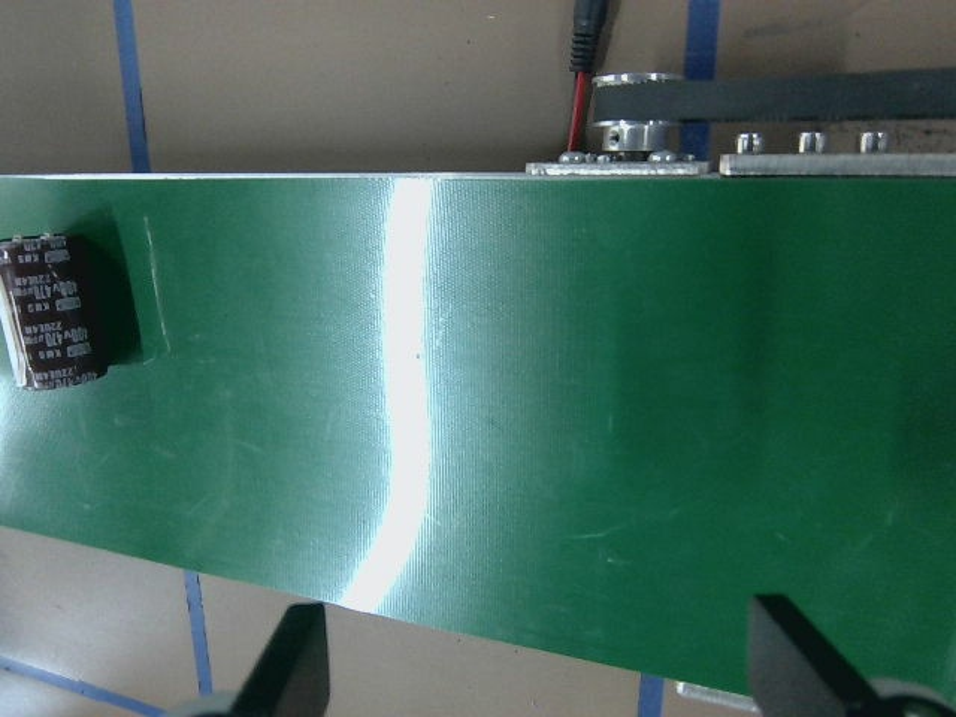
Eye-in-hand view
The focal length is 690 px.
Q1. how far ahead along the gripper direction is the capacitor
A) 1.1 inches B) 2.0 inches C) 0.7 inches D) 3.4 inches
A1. D

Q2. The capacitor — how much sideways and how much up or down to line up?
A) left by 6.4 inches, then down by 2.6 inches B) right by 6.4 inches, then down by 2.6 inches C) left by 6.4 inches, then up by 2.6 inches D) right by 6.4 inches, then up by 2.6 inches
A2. C

